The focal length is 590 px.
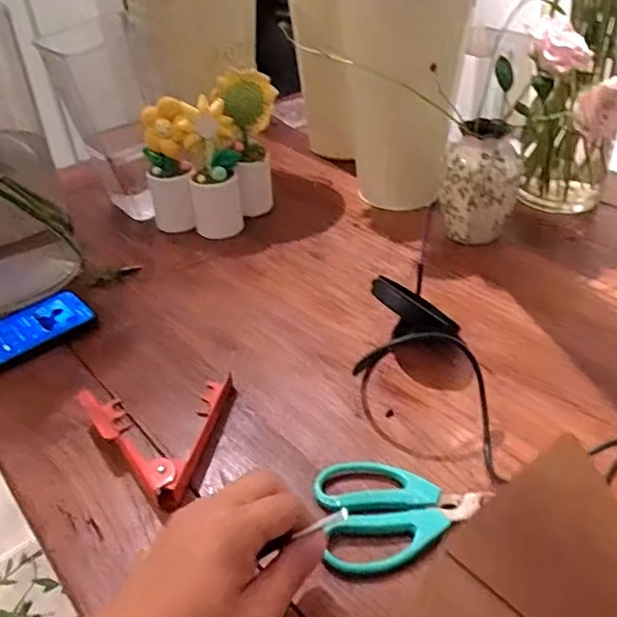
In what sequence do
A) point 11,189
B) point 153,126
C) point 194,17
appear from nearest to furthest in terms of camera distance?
point 11,189 < point 153,126 < point 194,17

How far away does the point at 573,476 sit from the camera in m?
0.327

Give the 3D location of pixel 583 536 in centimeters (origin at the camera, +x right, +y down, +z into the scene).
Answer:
(14.8, 12.3, 31.8)

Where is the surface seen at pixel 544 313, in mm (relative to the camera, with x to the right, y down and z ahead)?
(253, 6, 634)

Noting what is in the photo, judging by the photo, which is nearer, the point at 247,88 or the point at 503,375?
the point at 503,375

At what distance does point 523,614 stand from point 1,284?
0.715 m

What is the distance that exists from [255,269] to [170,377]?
0.639ft

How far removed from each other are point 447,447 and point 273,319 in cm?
23.7

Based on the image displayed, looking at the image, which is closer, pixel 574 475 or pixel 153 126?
pixel 574 475

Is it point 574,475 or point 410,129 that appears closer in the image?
point 574,475

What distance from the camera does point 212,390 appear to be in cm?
55.2

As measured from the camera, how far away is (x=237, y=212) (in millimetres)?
814

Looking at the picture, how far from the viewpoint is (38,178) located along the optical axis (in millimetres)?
681

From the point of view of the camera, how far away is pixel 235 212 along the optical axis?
0.814 metres

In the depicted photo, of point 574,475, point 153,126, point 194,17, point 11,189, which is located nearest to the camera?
point 574,475

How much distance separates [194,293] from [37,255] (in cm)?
26.4

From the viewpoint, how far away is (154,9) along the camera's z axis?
801 mm

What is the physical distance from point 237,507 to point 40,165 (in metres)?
0.520

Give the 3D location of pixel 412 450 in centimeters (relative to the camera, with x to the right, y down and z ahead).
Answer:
(8.7, 11.9, 49.4)

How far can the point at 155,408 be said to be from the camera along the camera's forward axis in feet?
1.792

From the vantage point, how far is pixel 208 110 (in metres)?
0.746

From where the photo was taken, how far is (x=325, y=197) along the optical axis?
86.4 centimetres

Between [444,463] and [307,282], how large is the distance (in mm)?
285
